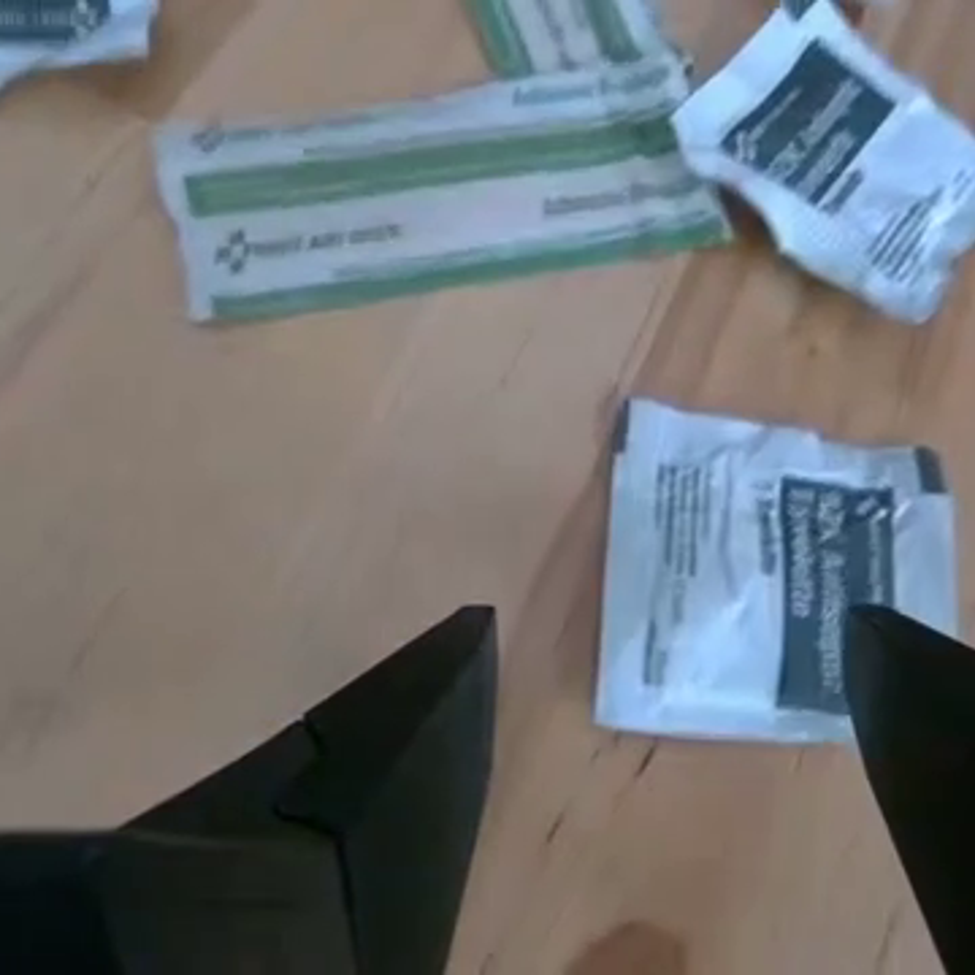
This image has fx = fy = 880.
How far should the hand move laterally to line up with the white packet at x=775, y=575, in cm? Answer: right: 1.6
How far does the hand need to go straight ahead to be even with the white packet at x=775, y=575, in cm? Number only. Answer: 2.5
